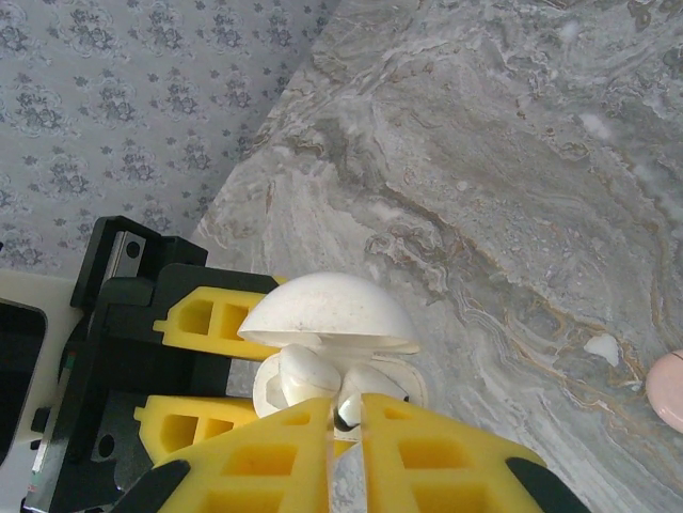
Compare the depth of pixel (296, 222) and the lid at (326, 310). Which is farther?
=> pixel (296, 222)
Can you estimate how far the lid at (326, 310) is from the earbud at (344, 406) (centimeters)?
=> around 2.3 cm
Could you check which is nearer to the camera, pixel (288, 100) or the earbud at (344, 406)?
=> the earbud at (344, 406)
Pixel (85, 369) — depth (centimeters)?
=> around 12.7 cm
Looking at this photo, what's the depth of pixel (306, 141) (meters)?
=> around 0.548 m
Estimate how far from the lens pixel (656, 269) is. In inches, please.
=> around 10.9 in
